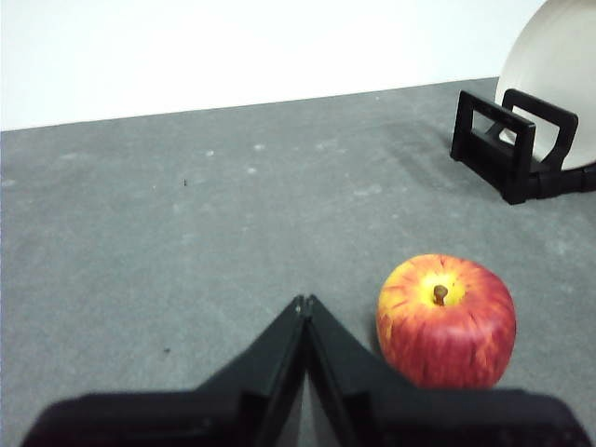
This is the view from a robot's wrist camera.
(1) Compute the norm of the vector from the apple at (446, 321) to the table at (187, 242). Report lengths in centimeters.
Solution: 24.3
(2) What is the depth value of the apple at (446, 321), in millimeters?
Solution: 204
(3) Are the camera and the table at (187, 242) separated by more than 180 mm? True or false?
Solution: True.
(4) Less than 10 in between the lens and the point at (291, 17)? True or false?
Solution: False.
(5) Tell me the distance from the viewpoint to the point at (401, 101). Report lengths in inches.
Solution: 26.8
